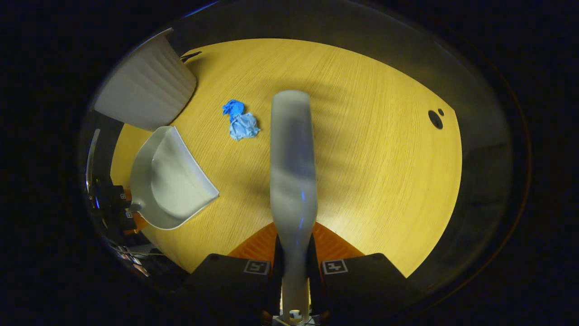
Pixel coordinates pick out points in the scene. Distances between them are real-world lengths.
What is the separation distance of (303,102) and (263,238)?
0.463ft

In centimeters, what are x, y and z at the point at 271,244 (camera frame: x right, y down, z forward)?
(-1.5, 6.9, 9.7)

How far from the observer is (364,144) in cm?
19.1

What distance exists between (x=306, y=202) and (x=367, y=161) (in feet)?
0.445

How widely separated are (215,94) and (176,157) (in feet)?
0.527

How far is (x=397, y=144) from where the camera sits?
187 mm

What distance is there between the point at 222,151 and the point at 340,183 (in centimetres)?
18.5

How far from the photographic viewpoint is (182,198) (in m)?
0.204

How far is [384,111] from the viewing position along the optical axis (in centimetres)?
19.5

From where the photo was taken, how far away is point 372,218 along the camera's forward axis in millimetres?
177

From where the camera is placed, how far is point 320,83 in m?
0.210

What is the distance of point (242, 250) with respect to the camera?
8.5cm

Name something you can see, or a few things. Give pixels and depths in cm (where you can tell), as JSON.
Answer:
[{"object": "dustpan", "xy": [167, 183], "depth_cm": 20.7}, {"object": "bin", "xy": [144, 92]}, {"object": "trash", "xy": [240, 122], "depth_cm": 18.7}, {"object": "broom", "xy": [292, 168], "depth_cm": 10.8}]

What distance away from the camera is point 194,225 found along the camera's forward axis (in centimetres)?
20.0

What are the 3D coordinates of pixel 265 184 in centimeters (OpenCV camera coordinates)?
(-3.5, 2.8, 19.8)
